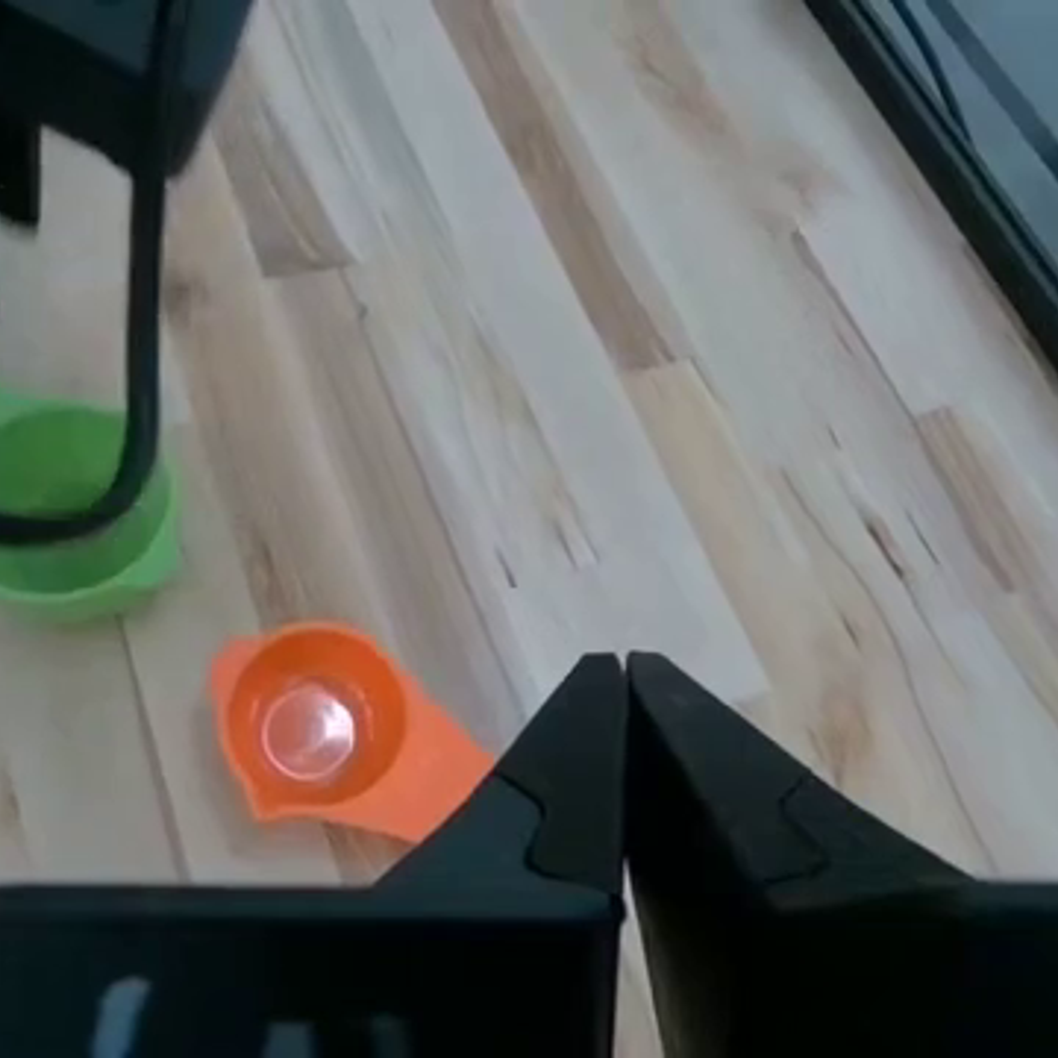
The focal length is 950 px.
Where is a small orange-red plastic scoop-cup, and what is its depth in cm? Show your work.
Pixel: (351, 753)
Edge pixels: (254, 813), (398, 669)
Size in the image = sqrt((398 - 254)**2 + (813 - 669)**2) = 204 px
True size ~ 6.3 cm
Distance = focal length * true size / size in the image = 950 * 6.3 / 204 = 29.3 cm
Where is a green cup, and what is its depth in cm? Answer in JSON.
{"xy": [10, 451], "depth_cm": 33.3}
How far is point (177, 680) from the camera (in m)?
0.33
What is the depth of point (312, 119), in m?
0.45
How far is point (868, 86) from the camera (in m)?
0.54
